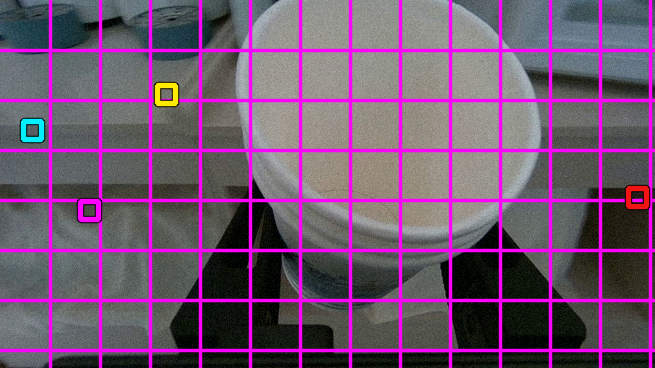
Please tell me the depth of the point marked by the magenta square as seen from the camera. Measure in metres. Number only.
0.687
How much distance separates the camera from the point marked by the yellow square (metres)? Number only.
0.433
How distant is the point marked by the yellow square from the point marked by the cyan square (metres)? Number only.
0.156
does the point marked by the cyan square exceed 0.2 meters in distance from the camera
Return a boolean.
true
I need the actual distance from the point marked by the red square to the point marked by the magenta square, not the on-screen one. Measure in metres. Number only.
1.166
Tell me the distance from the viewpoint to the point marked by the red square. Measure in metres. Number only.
0.715
